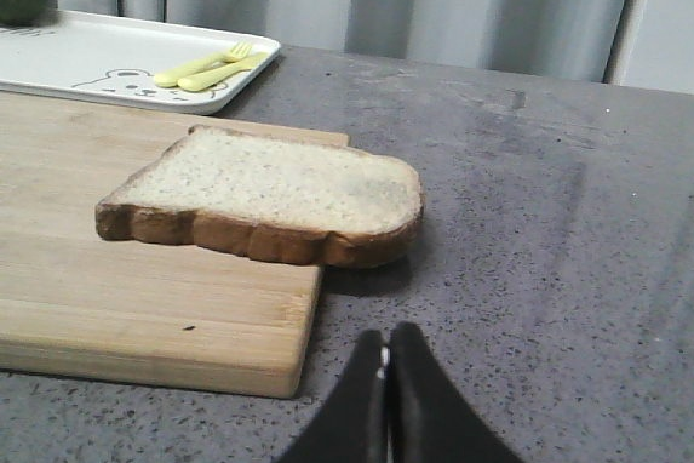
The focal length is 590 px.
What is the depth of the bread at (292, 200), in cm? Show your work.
Physical size ≈ 13.8 cm
Endpoints: (129, 178), (421, 218)
Apparent size = √((421 - 129)² + (218 - 178)²) = 295 px
Depth = focal length × physical size / apparent size = 590 × 13.8 / 295 = 27.6 cm
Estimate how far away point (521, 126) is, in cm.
54.4
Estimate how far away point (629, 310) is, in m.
0.292
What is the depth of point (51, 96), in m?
0.449
